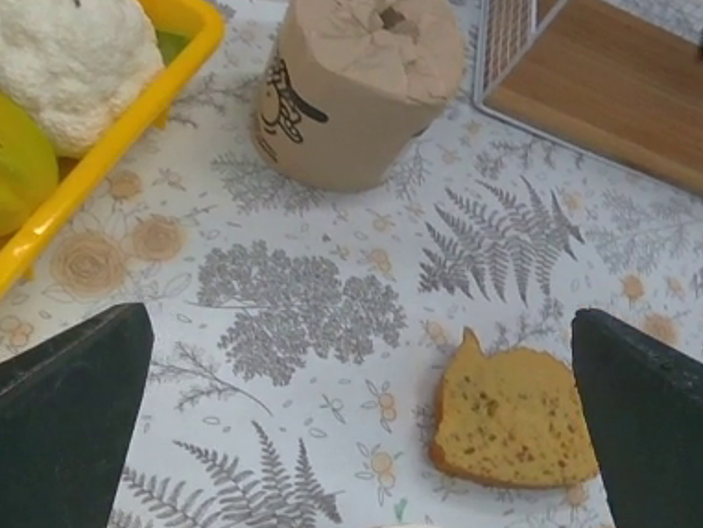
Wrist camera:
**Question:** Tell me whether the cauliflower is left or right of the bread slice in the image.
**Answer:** left

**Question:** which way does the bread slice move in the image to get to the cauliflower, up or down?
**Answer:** up

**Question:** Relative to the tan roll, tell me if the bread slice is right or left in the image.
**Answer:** right

